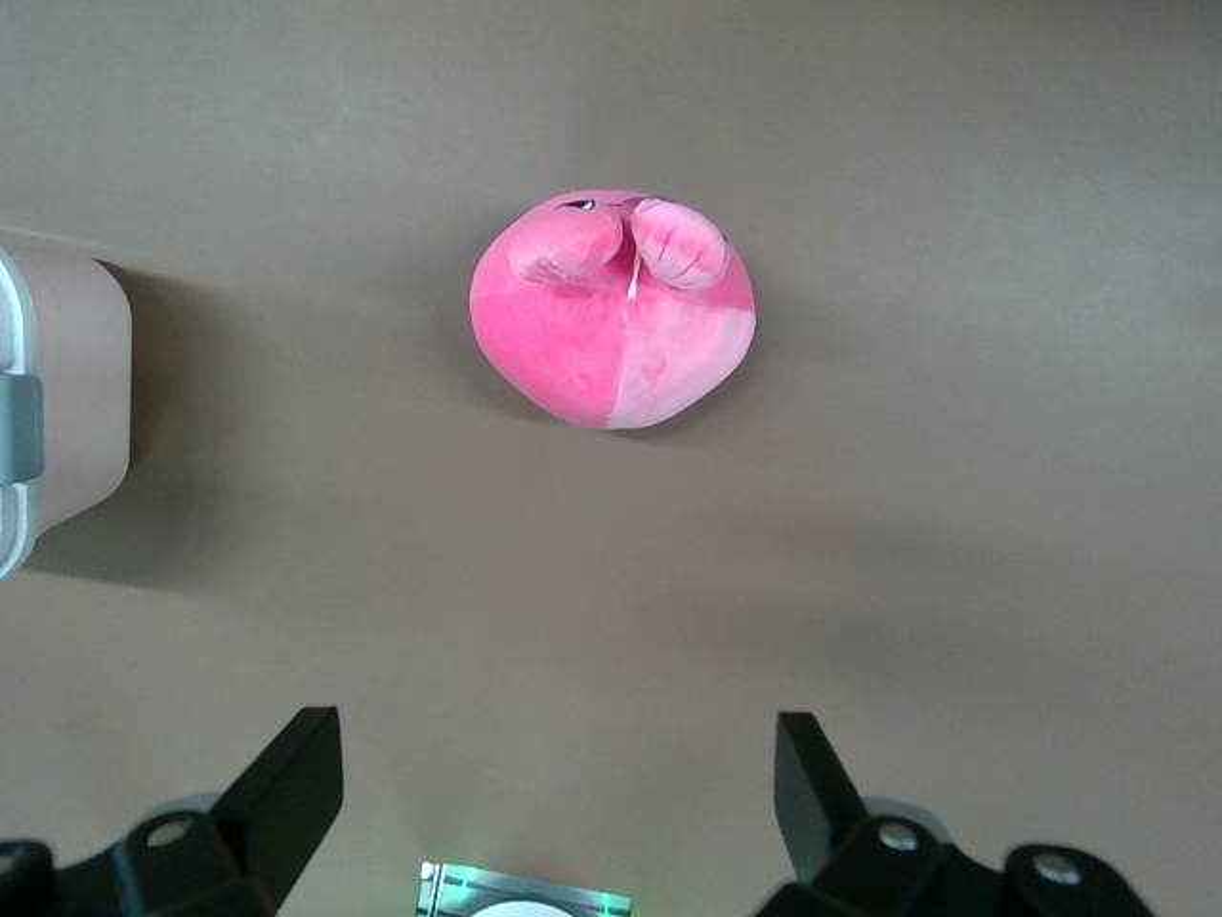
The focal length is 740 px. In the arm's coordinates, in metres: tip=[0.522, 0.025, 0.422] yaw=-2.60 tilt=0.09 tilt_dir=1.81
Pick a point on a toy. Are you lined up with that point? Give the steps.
Toy: at (613, 304)
Spot straight below the gripper: (610, 430)
Error right in the image ≈ 0.007 m
Error up in the image ≈ 0.095 m
Image right, in the arm's axes = (cos(yaw), sin(yaw)) = (cos(-2.60), sin(-2.60)) = (-0.857, -0.516)
Image up, in the arm's axes = (-sin(yaw), cos(yaw)) = (0.516, -0.857)
Move = error right × image right + error up × image up = 0.007 × (-0.857, -0.516) + 0.095 × (0.516, -0.857) = (0.043, -0.085) m
Target = tip + move = (0.522, 0.025) + (0.043, -0.085) = (0.565, -0.060) m
Length of the move = √(0.043² + (-0.085)²) = 0.095 m
Lined up (within 0.02 m)? 0.095 ≥ 0.02, so no
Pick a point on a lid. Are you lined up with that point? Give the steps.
Lid: at (23, 463)
Spot straight below the gripper: (610, 430)
Error right in the image ≈ -0.343 m
Error up in the image ≈ 0.009 m (as if seen from straight overhead; perspective puts the point's pixel below the landing spot)
Image right, in the arm's axes = (cos(yaw), sin(yaw)) = (cos(-2.60), sin(-2.60)) = (-0.857, -0.516)
Image up, in the arm's axes = (-sin(yaw), cos(yaw)) = (0.516, -0.857)
Move = error right × image right + error up × image up = -0.343 × (-0.857, -0.516) + 0.009 × (0.516, -0.857) = (0.299, 0.169) m
Target = tip + move = (0.522, 0.025) + (0.299, 0.169) = (0.821, 0.194) m
Length of the move = √(0.299² + 0.169²) = 0.343 m
Lined up (within 0.02 m)? 0.343 ≥ 0.02, so no
